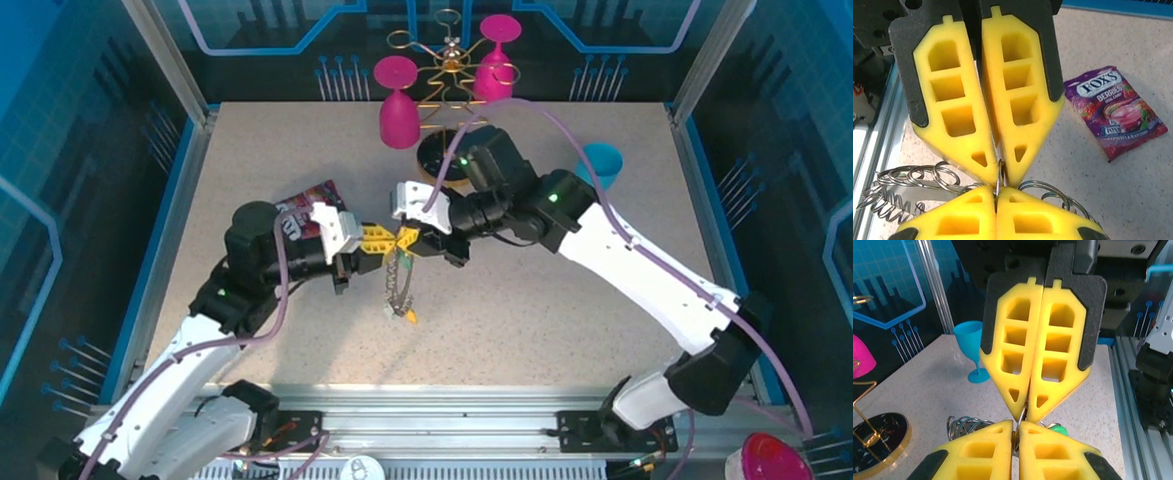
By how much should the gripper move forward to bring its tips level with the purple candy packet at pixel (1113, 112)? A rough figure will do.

319 mm in the pointing direction.

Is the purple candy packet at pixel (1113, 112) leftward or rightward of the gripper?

Right, I think.

